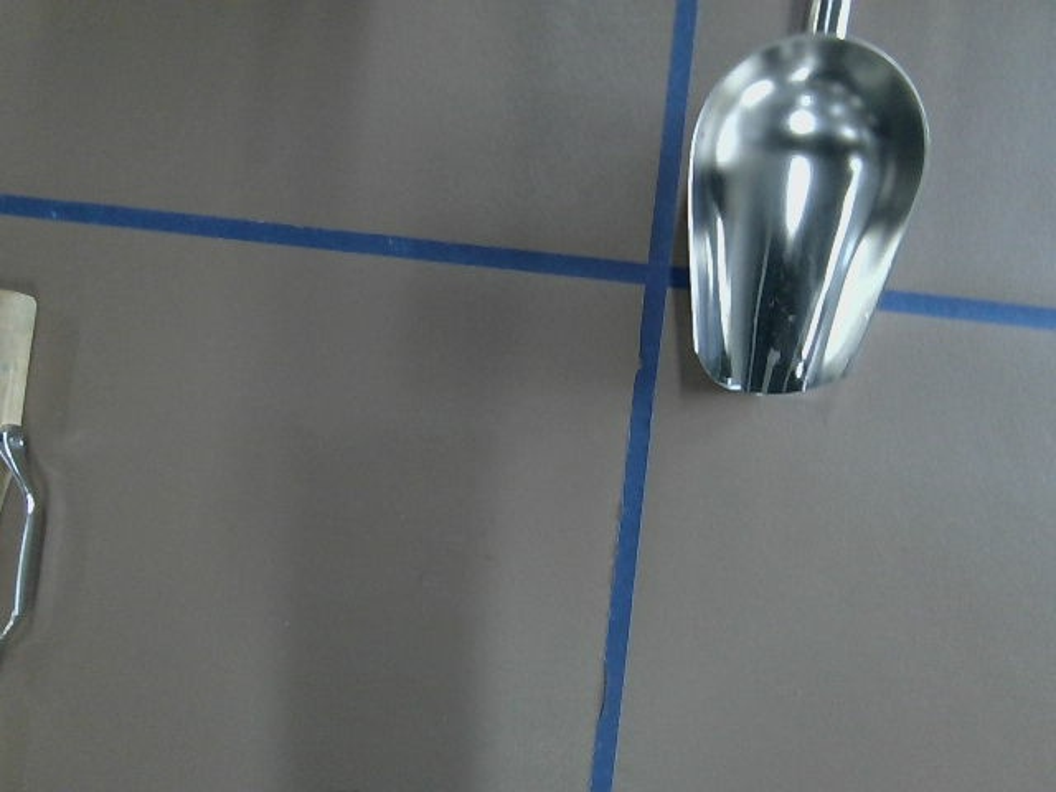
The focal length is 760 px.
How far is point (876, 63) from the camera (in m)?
0.314
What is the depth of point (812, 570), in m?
0.352
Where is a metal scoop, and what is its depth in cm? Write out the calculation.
Pixel: (809, 152)
Endpoints: (729, 389), (846, 40)
Size in the image = sqrt((846 - 729)**2 + (389 - 40)**2) = 368 px
True size ~ 15.3 cm
Depth = focal length * true size / size in the image = 760 * 15.3 / 368 = 31.6 cm
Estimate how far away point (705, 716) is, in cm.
35.1
